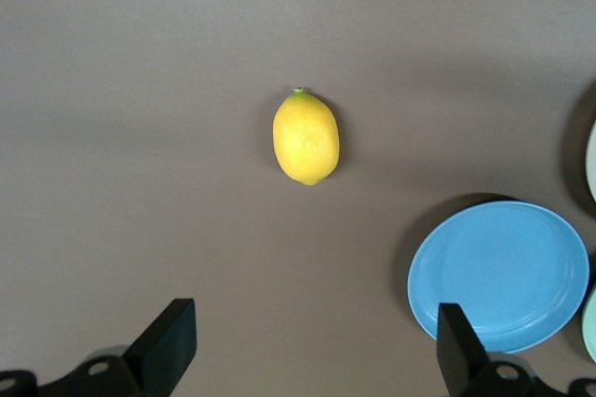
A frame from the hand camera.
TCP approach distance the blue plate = 300 millimeters
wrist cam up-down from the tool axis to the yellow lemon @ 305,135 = up 72 millimeters
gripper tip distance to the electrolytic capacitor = not in the image
